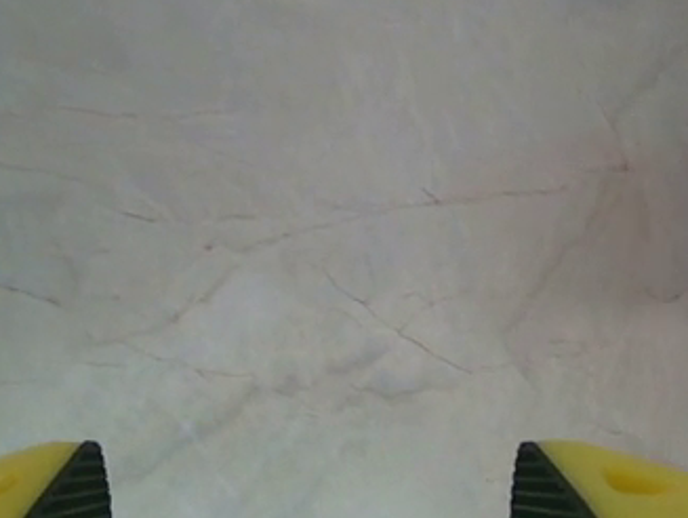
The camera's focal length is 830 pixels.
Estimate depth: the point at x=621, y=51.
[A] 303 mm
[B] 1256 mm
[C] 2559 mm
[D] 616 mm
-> [A]
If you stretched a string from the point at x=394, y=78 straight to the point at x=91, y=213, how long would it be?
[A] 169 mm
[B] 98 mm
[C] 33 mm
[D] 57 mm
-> [B]
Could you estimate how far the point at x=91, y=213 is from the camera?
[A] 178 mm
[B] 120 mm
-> [A]
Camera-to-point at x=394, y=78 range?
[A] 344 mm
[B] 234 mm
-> [B]
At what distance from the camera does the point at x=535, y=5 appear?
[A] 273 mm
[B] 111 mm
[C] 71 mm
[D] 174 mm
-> [A]
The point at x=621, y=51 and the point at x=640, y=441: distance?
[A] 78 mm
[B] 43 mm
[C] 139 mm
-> [C]
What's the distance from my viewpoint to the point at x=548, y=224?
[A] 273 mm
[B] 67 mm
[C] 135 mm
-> [A]
